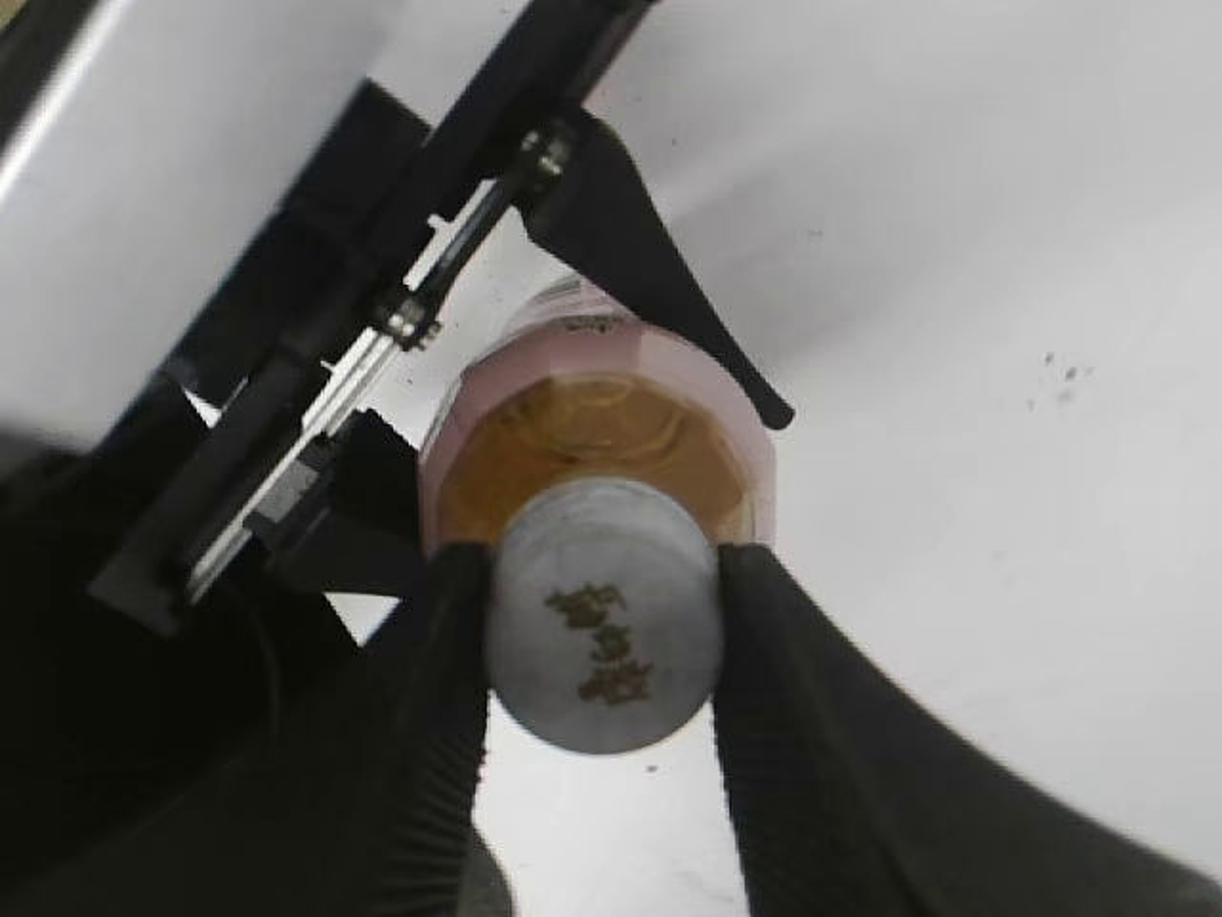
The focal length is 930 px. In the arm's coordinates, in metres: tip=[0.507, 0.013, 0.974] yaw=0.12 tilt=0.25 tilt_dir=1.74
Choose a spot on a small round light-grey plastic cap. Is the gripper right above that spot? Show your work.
Small round light-grey plastic cap: pixel (602, 642)
Going straight down, the gripper lands at: (606, 619)
Offset right in the picture ≈ -0.001 m
Offset up in the picture ≈ 0.002 m
Picture right, in the arm's axes = (cos(yaw), sin(yaw)) = (cos(0.12), sin(0.12)) = (0.993, 0.120)
Picture up, in the arm's axes = (-sin(yaw), cos(yaw)) = (-0.120, 0.993)
Move = offset right · picture right + offset up · picture up = -0.001 · (0.993, 0.120) + 0.002 · (-0.120, 0.993) = (-0.001, 0.002) m
Target = tip + move = (0.507, 0.013) + (-0.001, 0.002) = (0.506, 0.015) m
Length of the move = √((-0.001)² + 0.002²) = 0.002 m
Lined up (within 0.02 m)? 0.002 < 0.02, so yes
